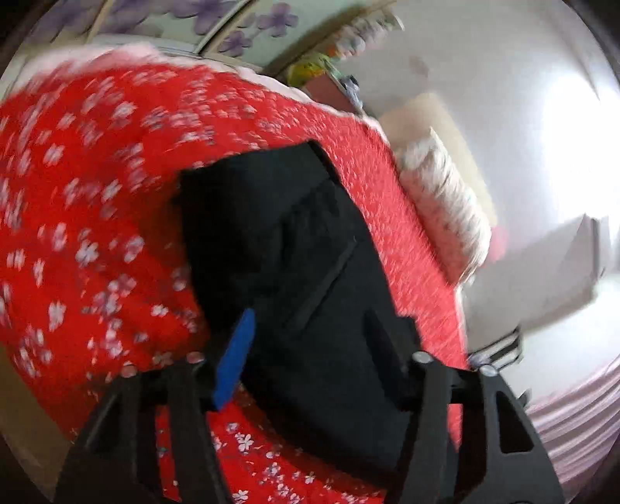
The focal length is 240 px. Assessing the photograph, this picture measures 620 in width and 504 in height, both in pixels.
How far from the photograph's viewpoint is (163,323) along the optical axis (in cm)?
9.7

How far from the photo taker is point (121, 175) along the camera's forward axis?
0.093 metres

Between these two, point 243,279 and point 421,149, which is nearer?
point 243,279

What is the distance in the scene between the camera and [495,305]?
1808mm

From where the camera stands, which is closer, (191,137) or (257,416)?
(257,416)

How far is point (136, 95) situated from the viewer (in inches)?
3.91

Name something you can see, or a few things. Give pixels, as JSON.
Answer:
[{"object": "red floral bedspread", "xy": [85, 217]}]

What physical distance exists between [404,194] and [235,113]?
1.070 meters

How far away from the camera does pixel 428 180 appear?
1046mm

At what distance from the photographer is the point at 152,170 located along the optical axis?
10.8cm

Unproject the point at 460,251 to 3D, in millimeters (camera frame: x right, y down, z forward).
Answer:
(806, -15, 1089)

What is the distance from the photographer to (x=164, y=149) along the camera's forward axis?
116mm

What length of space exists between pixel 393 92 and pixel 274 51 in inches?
38.60

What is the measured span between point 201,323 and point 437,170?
50.35 inches

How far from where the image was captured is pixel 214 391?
0.207ft

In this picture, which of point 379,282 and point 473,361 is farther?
point 473,361

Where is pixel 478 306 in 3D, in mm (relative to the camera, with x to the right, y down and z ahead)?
(1674, 520, 1880)

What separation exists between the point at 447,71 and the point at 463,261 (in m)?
1.497
